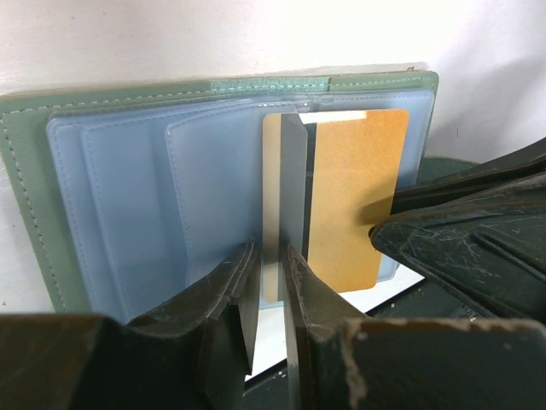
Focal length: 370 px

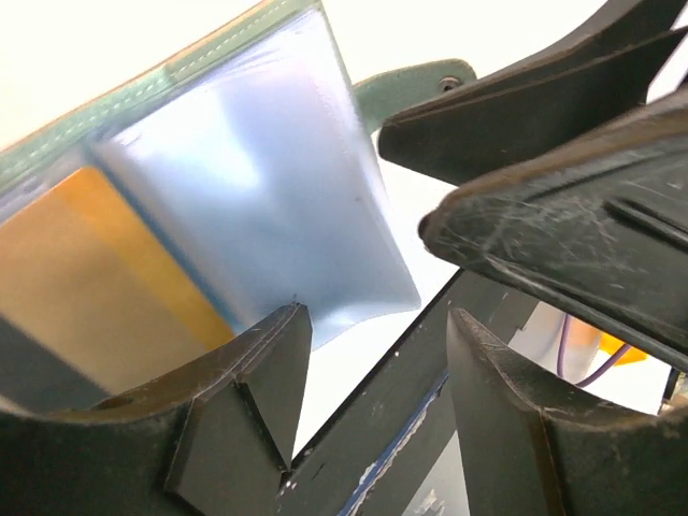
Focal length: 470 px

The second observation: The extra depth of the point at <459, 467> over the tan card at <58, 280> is 258 mm.
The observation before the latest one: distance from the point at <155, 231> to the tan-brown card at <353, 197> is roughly 77 mm
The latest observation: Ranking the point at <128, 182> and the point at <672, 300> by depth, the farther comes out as the point at <128, 182>.
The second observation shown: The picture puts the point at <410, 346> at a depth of 269 mm.
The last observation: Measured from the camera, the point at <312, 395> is 210 mm away.
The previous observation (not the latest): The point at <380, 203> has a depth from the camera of 153 mm.
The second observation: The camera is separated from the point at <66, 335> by 123 mm.
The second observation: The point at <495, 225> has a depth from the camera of 88 mm.
